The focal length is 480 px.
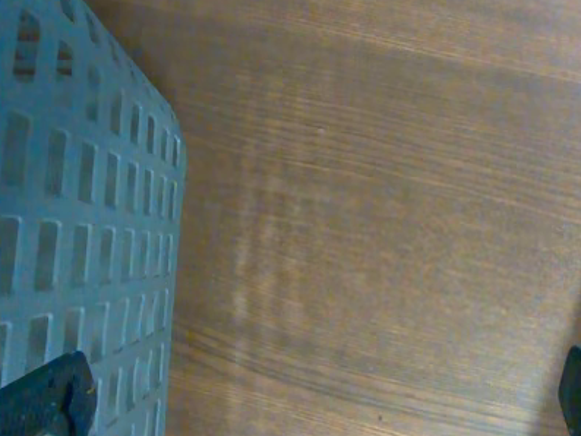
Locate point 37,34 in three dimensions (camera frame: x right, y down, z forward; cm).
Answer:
(-9.1, -6.7, 17.8)

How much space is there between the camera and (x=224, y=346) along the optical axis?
14.65 inches

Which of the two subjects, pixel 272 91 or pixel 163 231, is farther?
pixel 272 91

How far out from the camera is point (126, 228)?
26.9 centimetres

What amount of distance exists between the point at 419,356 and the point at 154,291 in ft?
0.635

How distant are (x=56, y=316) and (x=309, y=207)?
208mm

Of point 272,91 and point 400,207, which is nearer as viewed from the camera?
point 400,207

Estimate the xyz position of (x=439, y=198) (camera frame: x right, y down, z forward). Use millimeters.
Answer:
(113, -15, 352)

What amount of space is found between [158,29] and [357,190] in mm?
218

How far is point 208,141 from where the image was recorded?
39.0cm

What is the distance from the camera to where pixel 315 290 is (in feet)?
1.191

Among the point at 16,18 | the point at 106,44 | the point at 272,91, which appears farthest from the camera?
the point at 272,91

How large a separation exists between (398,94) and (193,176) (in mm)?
176

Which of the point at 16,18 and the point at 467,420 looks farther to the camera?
the point at 467,420

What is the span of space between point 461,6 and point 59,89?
30.6cm

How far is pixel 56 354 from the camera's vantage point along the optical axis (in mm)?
200

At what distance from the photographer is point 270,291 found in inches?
14.54

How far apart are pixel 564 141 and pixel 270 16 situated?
25.3 centimetres

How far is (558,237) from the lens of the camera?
1.094 feet

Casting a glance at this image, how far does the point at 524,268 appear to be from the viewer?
0.336 m

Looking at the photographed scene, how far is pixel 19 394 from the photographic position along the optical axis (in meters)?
0.081

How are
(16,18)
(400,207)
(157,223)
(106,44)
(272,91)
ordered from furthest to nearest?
(272,91) > (400,207) > (157,223) > (106,44) > (16,18)

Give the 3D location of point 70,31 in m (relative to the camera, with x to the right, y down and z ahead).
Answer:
(-0.090, -0.077, 0.200)
